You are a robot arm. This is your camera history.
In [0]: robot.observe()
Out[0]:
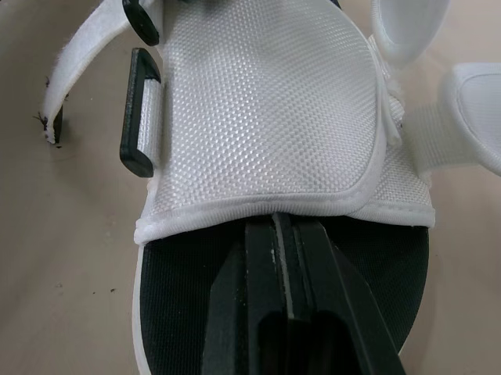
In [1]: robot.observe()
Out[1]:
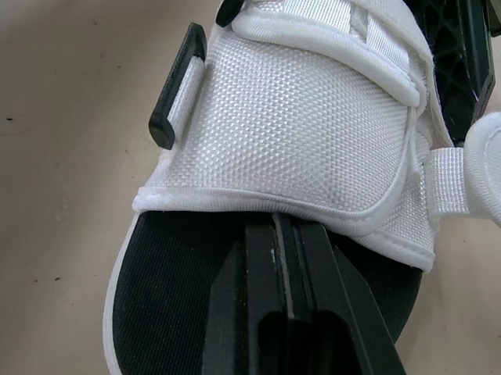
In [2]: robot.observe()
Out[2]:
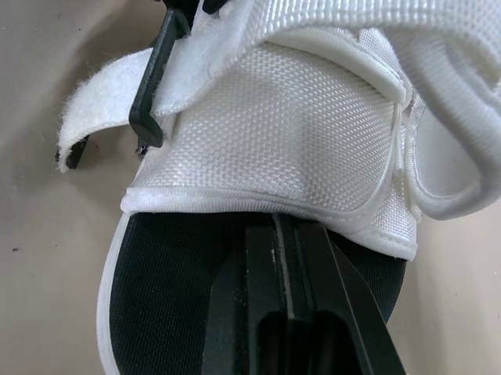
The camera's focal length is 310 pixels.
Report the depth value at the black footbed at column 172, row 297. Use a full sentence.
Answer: From the lens, the black footbed at column 172, row 297 is about 8.3 centimetres away.
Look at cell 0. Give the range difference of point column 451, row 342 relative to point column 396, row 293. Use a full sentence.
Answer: The range offset of point column 451, row 342 beyond point column 396, row 293 is 2.6 centimetres.
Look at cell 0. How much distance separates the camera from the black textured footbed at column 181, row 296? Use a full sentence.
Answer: The black textured footbed at column 181, row 296 sits 8.7 centimetres from the camera.
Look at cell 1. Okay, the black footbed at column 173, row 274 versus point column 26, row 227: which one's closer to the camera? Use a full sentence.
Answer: Looking at the black footbed at column 173, row 274 and point column 26, row 227, what sits nearer the lens is the black footbed at column 173, row 274.
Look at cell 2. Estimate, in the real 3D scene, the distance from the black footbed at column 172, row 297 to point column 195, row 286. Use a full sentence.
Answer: From the black footbed at column 172, row 297 to point column 195, row 286 it is 0.7 centimetres.
